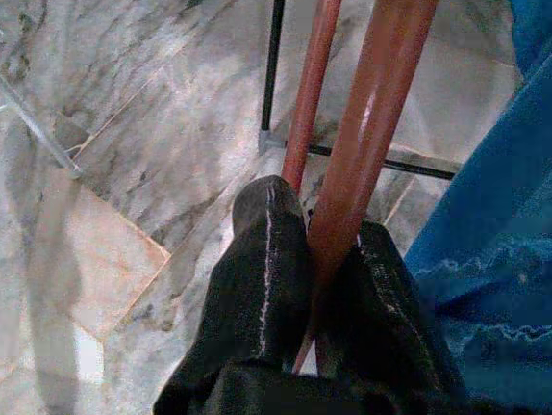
### Work out how far the spot at (67, 220) is from the spot at (127, 402). [centimeters] Leave out the unit.
36.2

### how far away is the spot at (37, 217) from the camera in this shot
[centimeters] Leave out the unit.
76.5

### In this image, which is closer: the spot at (457, 111) or the spot at (81, 344)?
spot at (81, 344)

### Say which is more distant from the camera: the spot at (469, 98) or the spot at (343, 257).
spot at (469, 98)

